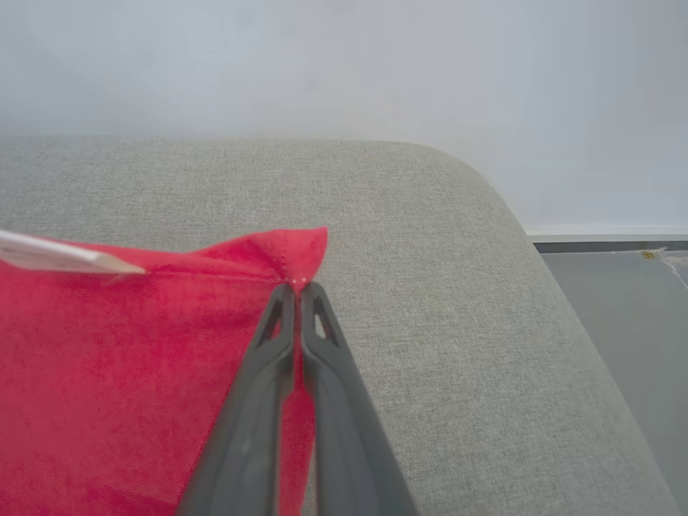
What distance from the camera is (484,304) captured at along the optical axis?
20.5cm

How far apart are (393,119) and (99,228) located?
12.96 inches

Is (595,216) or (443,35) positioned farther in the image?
(595,216)

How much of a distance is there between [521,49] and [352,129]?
183 millimetres

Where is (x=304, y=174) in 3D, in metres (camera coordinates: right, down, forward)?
(-0.028, -0.058, 0.249)

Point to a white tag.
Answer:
(39,254)

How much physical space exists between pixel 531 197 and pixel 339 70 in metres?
0.363

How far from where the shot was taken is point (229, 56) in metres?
0.333

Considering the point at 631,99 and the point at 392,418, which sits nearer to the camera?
the point at 392,418

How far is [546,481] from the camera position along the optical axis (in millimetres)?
151

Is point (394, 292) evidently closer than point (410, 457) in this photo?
No

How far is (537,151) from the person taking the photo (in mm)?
490

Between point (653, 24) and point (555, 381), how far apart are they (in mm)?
413

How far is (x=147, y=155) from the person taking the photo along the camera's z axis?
0.774 feet

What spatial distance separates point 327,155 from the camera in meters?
0.274

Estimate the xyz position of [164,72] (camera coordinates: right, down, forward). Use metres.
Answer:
(-0.170, -0.176, 0.330)

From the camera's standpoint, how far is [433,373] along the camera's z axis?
0.169 metres

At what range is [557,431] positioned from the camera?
169 mm
